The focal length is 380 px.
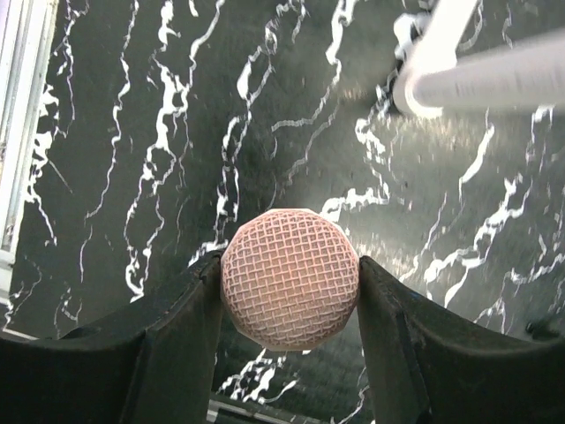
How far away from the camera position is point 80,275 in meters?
0.34

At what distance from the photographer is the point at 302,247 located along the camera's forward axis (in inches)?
4.77

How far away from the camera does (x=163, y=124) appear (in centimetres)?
30.9

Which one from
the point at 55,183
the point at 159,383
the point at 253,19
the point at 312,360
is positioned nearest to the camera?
the point at 159,383

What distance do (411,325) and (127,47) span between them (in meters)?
0.30

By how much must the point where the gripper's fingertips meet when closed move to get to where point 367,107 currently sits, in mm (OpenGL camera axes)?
(65, 102, -151)

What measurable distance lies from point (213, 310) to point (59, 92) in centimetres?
26.9

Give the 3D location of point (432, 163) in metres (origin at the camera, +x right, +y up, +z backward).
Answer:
(0.123, 0.039, -0.309)

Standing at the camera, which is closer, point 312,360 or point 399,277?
point 399,277

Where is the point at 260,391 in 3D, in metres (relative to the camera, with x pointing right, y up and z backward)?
(-0.021, -0.174, -0.368)

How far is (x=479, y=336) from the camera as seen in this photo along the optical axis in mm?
71

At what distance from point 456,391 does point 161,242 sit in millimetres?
306

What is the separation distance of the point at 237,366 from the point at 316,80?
266 millimetres

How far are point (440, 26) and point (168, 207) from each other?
250 mm

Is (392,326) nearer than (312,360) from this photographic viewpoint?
Yes

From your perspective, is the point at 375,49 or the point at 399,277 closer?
the point at 375,49

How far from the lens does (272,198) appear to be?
32.1 centimetres

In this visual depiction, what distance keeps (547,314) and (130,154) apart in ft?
1.30

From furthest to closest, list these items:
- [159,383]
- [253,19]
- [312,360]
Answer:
1. [312,360]
2. [253,19]
3. [159,383]

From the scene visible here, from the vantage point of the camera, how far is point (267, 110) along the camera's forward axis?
0.997 feet

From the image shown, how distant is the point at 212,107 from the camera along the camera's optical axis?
1.000 ft

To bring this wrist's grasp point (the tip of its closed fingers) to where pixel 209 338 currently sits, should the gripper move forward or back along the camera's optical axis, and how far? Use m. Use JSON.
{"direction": "back", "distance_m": 0.029}

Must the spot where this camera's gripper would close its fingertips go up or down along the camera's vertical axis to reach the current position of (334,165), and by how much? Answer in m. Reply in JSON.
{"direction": "up", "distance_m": 0.057}

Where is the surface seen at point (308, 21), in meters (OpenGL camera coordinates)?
(0.020, 0.143, -0.287)

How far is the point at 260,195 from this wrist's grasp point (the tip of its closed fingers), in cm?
17.6

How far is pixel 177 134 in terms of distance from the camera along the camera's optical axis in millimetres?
311

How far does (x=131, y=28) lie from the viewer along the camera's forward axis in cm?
29.3
